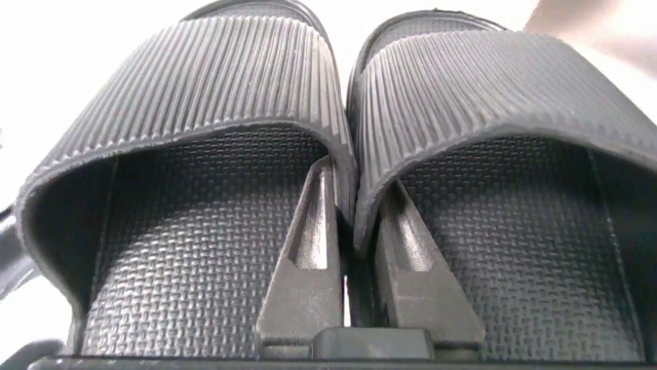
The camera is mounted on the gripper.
What depth would a depth sensor at the camera report for the spot at column 149, row 175? (Unit: meters) Reply in plain English.
0.115 metres from the camera.
What depth would a depth sensor at the camera report for the spot at column 266, row 159? (Unit: meters) Reply in plain English.
0.133 metres from the camera.
What depth would a depth sensor at the camera report for the spot at column 153, row 176? (Unit: meters) Reply in plain English.
0.116 metres from the camera.
Determine the distance from the spot at column 149, row 175 to the spot at column 153, row 176. (Unit: meters) Reply in plain English.
0.002 metres
